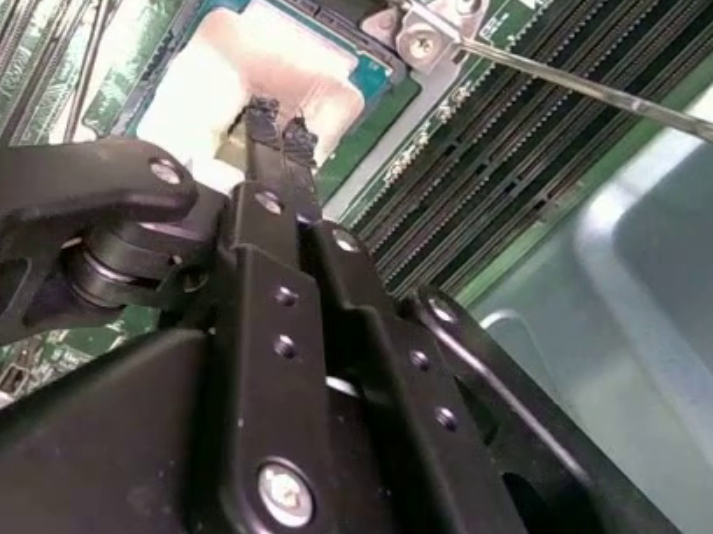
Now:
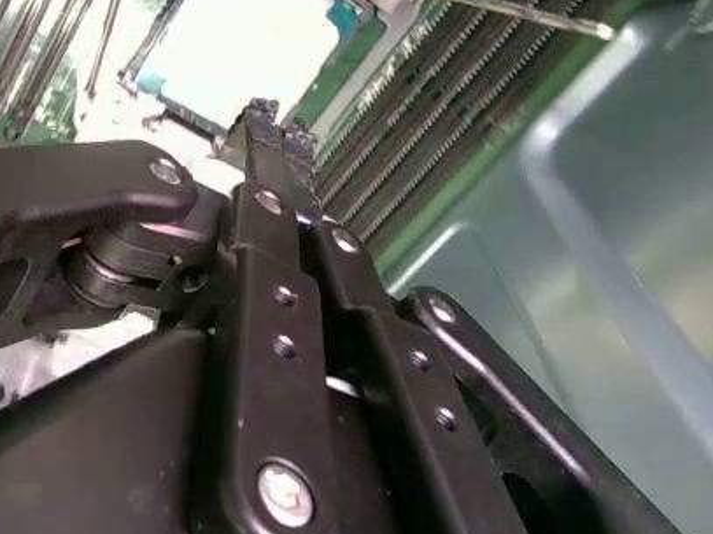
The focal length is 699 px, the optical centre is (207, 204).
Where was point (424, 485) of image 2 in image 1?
on the gripper
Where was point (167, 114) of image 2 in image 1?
hidden
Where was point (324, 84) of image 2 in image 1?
[345, 154]
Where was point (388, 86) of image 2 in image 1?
[420, 156]
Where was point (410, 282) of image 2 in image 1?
hidden
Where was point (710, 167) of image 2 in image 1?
out of view
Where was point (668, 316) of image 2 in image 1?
out of view
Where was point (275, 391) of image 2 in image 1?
on the gripper
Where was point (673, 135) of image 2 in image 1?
out of view
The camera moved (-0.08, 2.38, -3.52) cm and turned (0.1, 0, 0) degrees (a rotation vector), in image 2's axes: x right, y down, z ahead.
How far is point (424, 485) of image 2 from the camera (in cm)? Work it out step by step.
Match in image 1: it moves with the camera, so can't triangulate
Depth ≈ 7.3 cm
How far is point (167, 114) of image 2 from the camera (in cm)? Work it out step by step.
Match in image 1: hidden, so can't triangulate
Depth ≈ 21.4 cm
